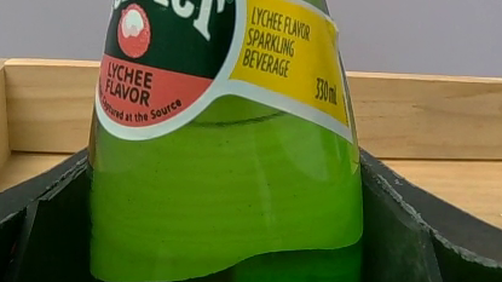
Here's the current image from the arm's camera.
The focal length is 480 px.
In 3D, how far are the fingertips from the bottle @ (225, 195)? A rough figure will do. I estimate 6 cm.
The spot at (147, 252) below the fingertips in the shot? Yes.
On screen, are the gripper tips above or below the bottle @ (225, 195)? In the frame, the gripper tips are above the bottle @ (225, 195).
